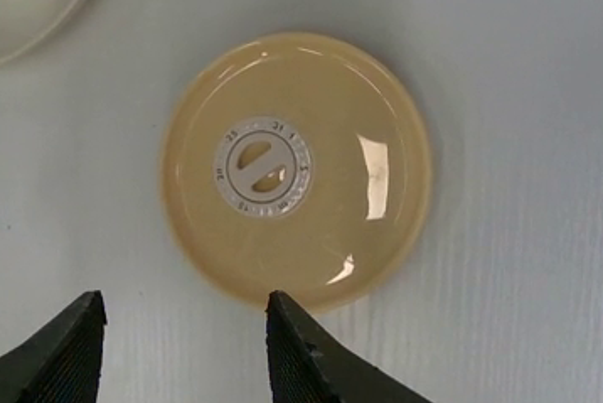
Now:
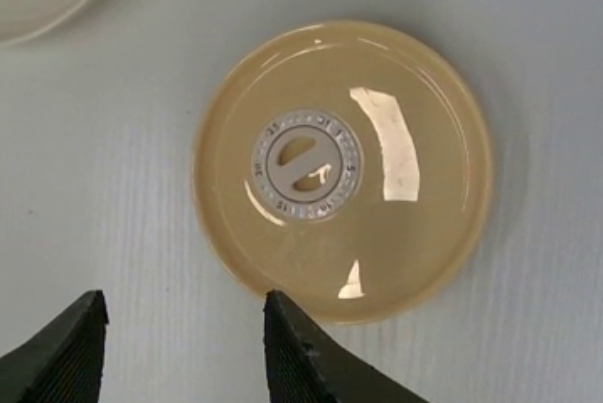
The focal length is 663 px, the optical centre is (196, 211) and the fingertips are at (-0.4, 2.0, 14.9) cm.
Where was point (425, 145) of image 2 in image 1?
[370, 145]
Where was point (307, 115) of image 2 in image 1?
[262, 121]
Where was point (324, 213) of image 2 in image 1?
[282, 211]
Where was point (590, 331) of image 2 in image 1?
[528, 307]
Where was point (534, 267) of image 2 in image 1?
[475, 251]
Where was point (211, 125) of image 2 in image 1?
[174, 136]
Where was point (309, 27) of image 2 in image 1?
[258, 41]
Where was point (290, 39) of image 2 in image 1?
[242, 53]
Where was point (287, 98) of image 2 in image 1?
[242, 107]
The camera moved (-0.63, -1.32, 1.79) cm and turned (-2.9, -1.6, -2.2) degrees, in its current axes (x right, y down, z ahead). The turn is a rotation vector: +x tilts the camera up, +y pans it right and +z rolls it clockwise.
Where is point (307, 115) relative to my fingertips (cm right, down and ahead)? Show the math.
Match in image 1: (262, 121)
Lens distortion: small
With the camera's turn undone = (262, 121) rotated by (2.9, 1.6, 2.2) degrees = (285, 89)
Parallax in y = 89 - 115 = -26 px
Pixels from centre = 89 - 211 = -122 px
Depth = (focal length * move down - pixels from centre * move ahead) / parallax = (663 * (-1.32) - (-122) * 1.79) / (-26) = (-875.16 - (-218.38)) / (-26) = -656.78 / (-26) = 25.3 cm
Right of the camera = (x - centre x) * depth / focal length = (307 - 196) * 25.3 / 663 = 4.2 cm
Down from the camera = (y - centre y) * depth / focal length = (115 - 211) * 25.3 / 663 = -3.7 cm
Offset = (right, down, depth) - fingertips = (4.2, -3.7, 25.3) - (-0.4, 2.0, 14.9) = (4.6, -5.7, 10.4) cm
If I closed now, would that point be between the fingertips? no
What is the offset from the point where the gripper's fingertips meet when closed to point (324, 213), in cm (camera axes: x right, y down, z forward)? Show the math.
Match in image 1: (282, 211)
Lens distortion: small
With the camera's turn undone = (282, 211) rotated by (2.9, 1.6, 2.2) degrees = (302, 181)
Parallax in y = 181 - 213 = -32 px
Pixels from centre = 181 - 211 = -30 px
Depth = (focal length * move down - pixels from centre * move ahead) / parallax = (663 * (-1.32) - (-30) * 1.79) / (-32) = (-875.16 - (-53.7)) / (-32) = -821.46 / (-32) = 25.7 cm
Right of the camera = (x - centre x) * depth / focal length = (324 - 196) * 25.7 / 663 = 5.0 cm
Down from the camera = (y - centre y) * depth / focal length = (213 - 211) * 25.7 / 663 = 0.1 cm
Offset = (right, down, depth) - fingertips = (5.0, 0.1, 25.7) - (-0.4, 2.0, 14.9) = (5.4, -1.9, 10.8) cm
If I closed now, would that point be between the fingertips? no
